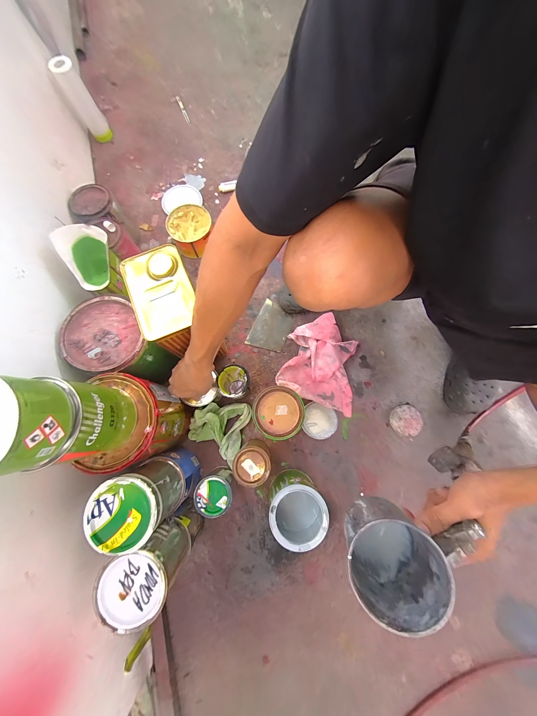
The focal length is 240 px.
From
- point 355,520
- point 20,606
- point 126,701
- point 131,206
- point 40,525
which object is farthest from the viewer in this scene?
point 131,206

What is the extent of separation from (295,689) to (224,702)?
147mm

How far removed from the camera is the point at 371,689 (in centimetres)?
48.3

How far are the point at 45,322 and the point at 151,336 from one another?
23.3 cm

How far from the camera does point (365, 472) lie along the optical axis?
0.580m

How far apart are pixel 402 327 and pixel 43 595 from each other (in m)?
0.852

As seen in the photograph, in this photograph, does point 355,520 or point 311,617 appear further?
point 311,617

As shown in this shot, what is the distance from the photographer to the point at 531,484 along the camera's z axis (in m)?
0.280

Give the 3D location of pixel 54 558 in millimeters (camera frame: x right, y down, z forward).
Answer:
(-310, 291, 341)

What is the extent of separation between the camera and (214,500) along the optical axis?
473 mm

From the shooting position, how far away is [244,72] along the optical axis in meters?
0.895

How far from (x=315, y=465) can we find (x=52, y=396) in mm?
525

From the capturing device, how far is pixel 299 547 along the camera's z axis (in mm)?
422

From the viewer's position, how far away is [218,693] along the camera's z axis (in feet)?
1.604

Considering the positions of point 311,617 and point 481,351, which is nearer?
point 481,351

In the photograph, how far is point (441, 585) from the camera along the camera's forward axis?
7.98 inches

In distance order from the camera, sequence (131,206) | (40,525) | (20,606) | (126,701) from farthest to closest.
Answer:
(131,206) → (126,701) → (40,525) → (20,606)

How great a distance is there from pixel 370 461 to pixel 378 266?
51.9 centimetres

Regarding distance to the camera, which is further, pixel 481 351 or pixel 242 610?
pixel 242 610

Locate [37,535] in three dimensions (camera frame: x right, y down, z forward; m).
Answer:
(-0.326, 0.251, 0.331)

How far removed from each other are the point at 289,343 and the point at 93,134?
991mm

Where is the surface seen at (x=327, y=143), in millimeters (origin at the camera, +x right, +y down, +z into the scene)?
(41, -149, 164)

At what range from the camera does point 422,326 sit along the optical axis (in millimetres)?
657
